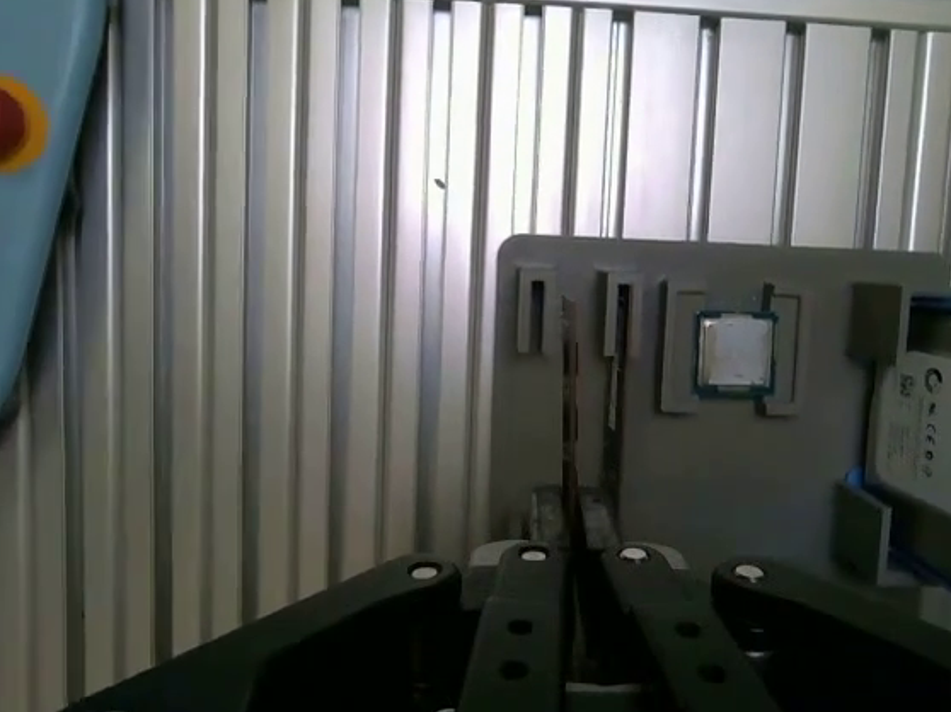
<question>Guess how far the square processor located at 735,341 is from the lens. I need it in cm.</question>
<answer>29 centimeters</answer>
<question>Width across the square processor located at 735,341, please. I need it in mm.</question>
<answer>34 millimeters</answer>
